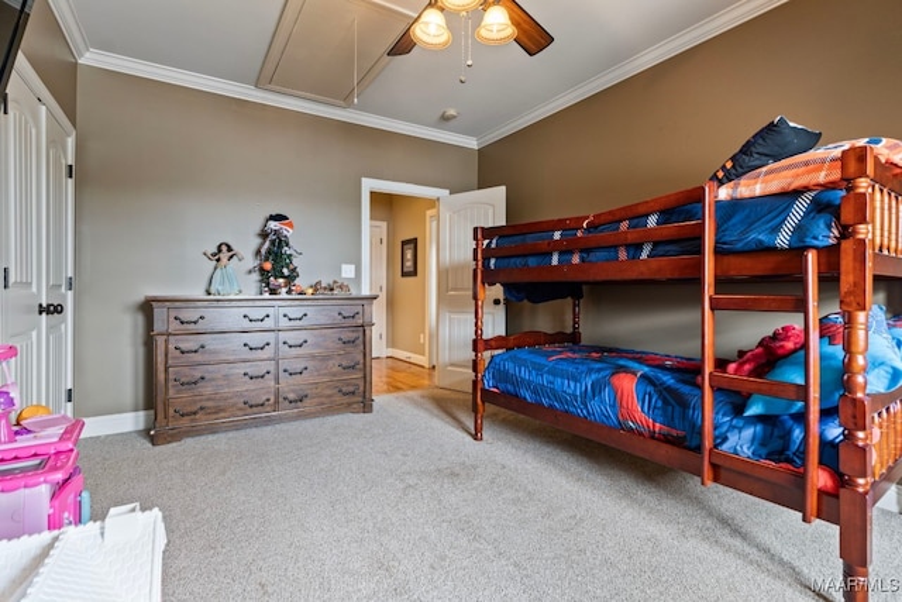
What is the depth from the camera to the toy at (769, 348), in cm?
160.3
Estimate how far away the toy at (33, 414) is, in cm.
133.3
